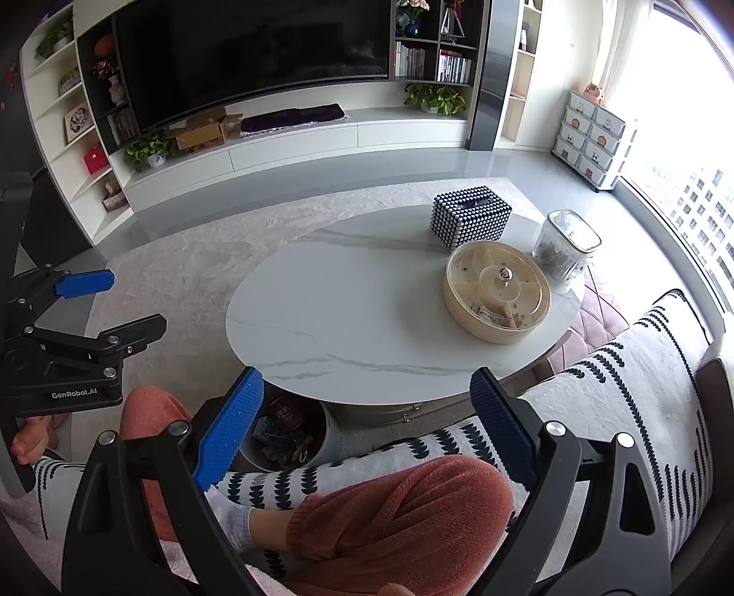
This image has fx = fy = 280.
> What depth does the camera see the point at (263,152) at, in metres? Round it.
1.6
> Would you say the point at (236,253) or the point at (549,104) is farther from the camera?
point at (549,104)
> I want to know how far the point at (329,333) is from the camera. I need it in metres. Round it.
0.5
